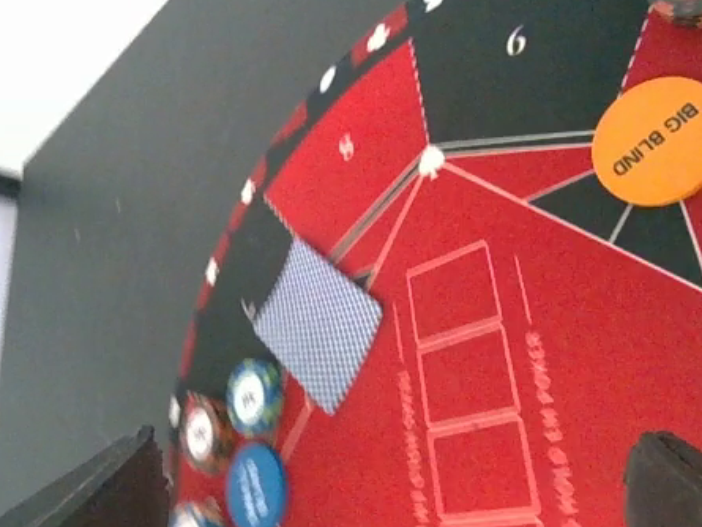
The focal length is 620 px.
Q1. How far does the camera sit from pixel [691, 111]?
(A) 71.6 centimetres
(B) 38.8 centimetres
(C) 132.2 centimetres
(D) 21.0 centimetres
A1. D

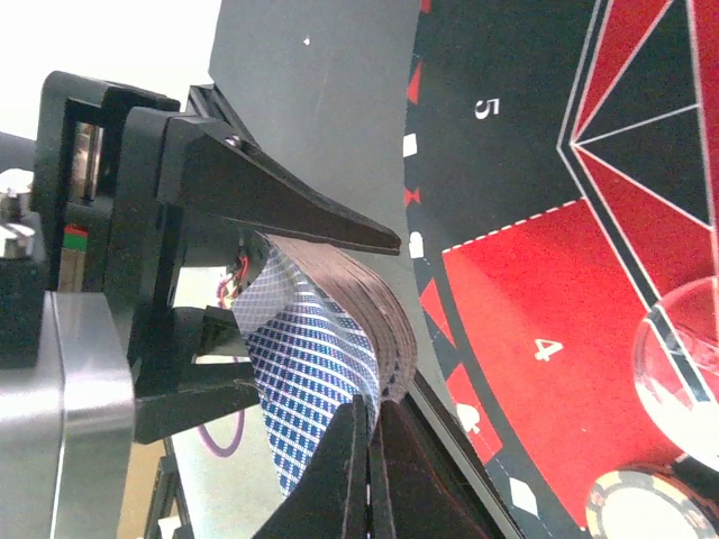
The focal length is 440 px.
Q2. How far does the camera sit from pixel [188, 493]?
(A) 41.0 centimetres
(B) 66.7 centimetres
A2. B

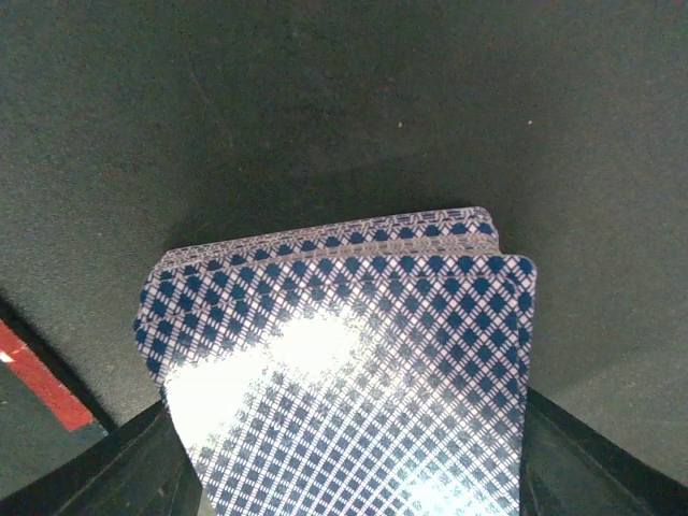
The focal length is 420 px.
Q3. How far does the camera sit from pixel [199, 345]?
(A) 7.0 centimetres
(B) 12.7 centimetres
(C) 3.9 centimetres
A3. A

